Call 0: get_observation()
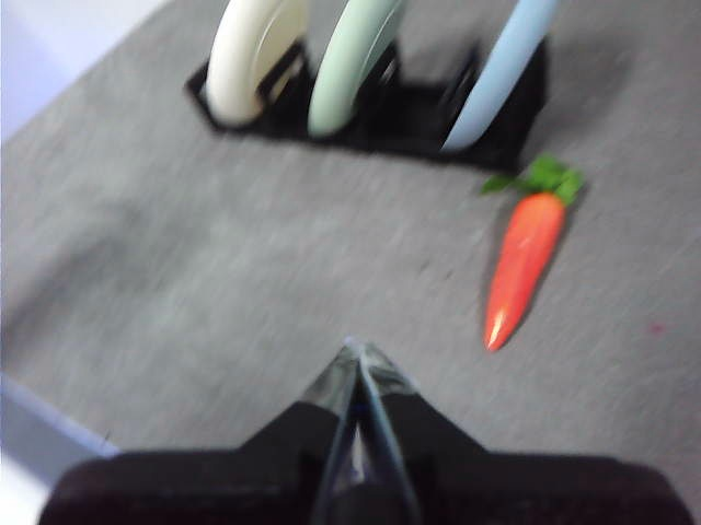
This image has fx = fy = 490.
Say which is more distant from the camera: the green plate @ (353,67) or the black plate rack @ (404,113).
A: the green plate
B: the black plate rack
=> B: the black plate rack
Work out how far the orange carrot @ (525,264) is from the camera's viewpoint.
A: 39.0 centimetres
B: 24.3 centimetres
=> A: 39.0 centimetres
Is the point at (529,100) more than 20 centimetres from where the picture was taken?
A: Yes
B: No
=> A: Yes
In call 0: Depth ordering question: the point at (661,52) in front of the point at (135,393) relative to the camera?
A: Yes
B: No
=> B: No
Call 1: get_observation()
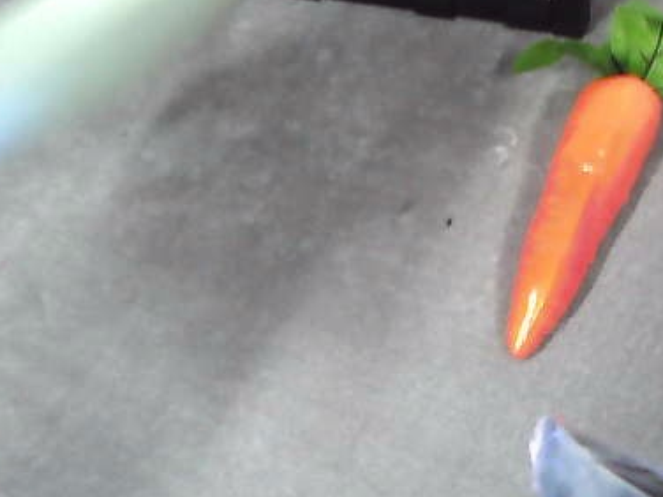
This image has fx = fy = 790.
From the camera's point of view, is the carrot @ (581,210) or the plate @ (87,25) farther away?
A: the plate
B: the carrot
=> B: the carrot
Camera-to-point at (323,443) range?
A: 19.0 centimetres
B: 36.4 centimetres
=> B: 36.4 centimetres
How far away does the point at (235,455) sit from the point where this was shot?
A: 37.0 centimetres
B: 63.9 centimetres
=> A: 37.0 centimetres
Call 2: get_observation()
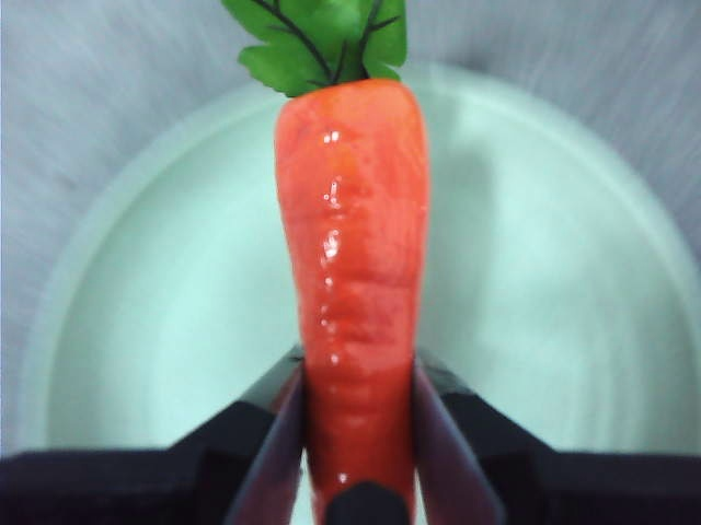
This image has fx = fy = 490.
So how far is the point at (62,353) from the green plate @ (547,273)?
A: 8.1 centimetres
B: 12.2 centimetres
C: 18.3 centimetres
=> C: 18.3 centimetres
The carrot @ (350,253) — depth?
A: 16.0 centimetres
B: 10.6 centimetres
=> B: 10.6 centimetres
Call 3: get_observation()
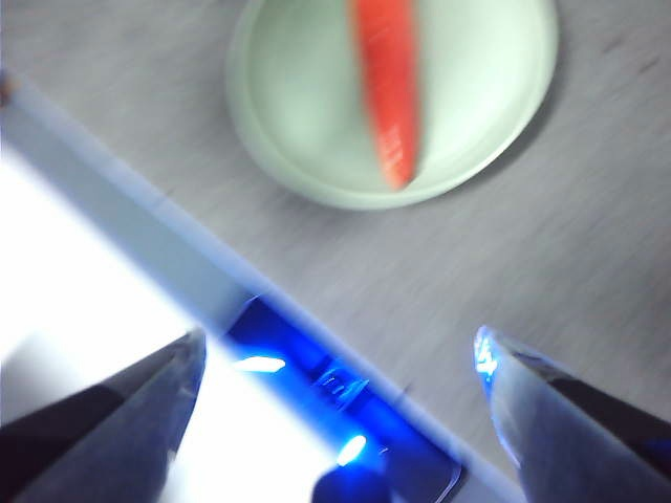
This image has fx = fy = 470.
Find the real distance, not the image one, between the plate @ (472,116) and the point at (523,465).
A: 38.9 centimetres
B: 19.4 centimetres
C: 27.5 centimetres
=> C: 27.5 centimetres
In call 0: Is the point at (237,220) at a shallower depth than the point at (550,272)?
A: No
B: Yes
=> A: No
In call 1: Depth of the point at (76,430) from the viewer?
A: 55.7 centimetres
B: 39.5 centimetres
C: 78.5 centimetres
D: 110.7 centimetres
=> B: 39.5 centimetres
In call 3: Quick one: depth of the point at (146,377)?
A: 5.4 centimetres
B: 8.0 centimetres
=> B: 8.0 centimetres
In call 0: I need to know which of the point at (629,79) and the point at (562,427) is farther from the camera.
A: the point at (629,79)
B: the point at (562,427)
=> A: the point at (629,79)
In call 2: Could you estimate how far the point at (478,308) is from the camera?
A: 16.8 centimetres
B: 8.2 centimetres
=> A: 16.8 centimetres
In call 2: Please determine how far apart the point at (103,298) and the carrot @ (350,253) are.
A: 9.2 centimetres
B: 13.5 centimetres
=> B: 13.5 centimetres
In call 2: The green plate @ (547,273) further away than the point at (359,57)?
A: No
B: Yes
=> B: Yes
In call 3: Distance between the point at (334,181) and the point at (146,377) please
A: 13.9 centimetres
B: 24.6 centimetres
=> B: 24.6 centimetres
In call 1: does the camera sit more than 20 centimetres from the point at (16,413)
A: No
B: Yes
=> B: Yes
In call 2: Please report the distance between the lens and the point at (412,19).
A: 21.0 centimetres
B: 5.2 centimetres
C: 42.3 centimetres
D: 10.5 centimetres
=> A: 21.0 centimetres
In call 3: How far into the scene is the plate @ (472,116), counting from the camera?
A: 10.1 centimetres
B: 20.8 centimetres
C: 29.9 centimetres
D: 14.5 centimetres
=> C: 29.9 centimetres
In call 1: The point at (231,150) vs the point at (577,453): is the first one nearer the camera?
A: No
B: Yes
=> A: No
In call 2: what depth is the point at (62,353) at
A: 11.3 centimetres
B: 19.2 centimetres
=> B: 19.2 centimetres
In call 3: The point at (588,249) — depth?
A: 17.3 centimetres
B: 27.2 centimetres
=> B: 27.2 centimetres
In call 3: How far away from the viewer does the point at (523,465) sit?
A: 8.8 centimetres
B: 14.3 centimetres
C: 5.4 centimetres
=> C: 5.4 centimetres
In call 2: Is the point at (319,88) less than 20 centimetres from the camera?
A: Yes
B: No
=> A: Yes
